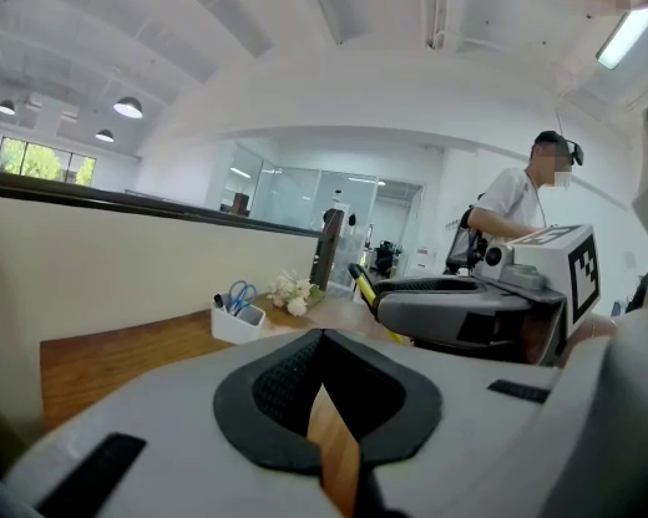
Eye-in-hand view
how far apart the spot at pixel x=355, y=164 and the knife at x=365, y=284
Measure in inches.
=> About 135.3 in.
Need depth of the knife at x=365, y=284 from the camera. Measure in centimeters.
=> About 12.8 cm.
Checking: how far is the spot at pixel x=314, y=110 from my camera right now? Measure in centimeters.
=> About 162.3 cm.
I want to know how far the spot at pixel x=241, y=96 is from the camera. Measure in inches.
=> About 75.2 in.
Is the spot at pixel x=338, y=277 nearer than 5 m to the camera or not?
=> Yes.
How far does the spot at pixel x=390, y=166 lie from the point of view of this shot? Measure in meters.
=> About 2.917 m.
